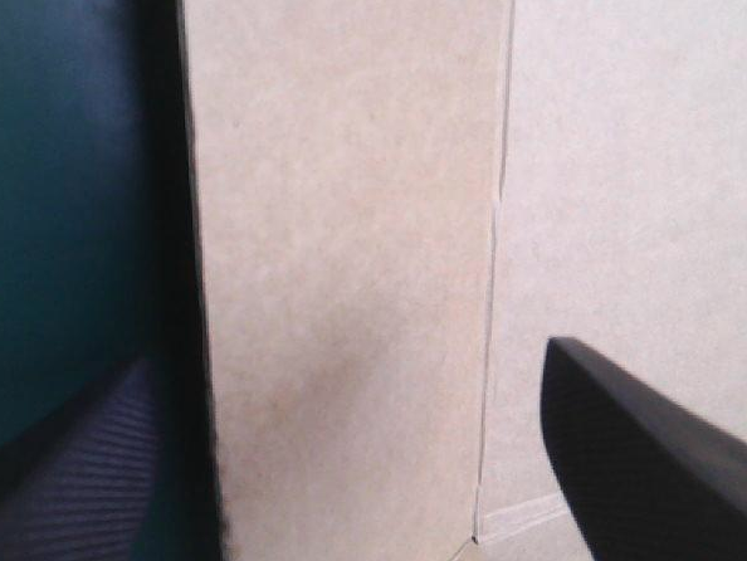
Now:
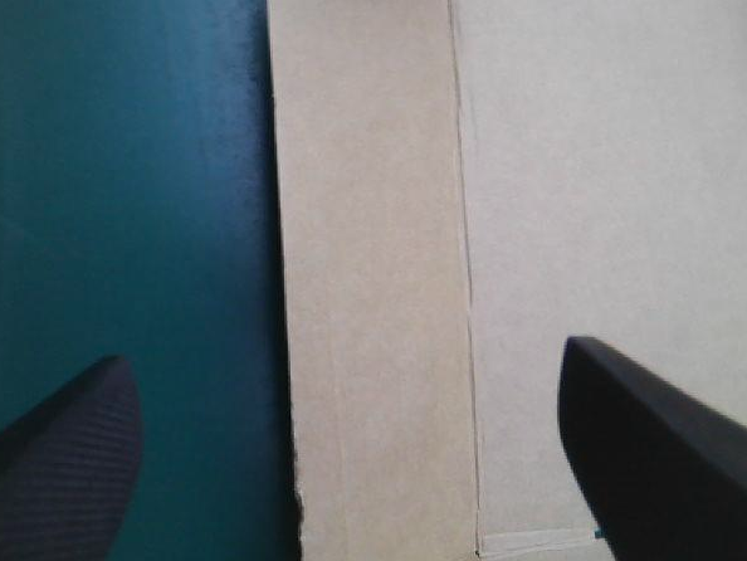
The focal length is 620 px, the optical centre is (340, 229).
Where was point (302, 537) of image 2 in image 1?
[221, 440]
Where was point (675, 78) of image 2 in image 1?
out of view
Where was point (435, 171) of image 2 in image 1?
out of view
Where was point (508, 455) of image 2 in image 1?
[542, 313]
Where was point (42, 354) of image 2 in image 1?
out of view
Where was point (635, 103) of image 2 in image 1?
out of view
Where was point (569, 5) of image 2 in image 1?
out of view
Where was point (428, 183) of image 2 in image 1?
out of view
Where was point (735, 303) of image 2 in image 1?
out of view
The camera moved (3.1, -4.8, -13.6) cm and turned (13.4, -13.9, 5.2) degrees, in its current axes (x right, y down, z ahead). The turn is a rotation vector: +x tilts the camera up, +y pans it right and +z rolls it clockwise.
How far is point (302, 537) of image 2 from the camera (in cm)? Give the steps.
In image 1: (221, 440)
Lens distortion: small
Corrected for the turn = (221, 440) rotated by (-13.4, 13.9, -5.2) degrees = (397, 619)
Disparity in x = 397 - 302 = 95 px
Pixels from centre = 397 - 340 = 57 px
Depth = (focal length * move right - pixels from centre * move ahead) / disparity = (620 * 3.1 - 57 * (-13.6)) / 95 = (1922 - (-775.2)) / 95 = 2697.2 / 95 = 28.4 cm
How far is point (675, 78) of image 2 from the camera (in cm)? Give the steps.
In image 1: out of view, so can't triangulate
Estimated depth: about 31.9 cm
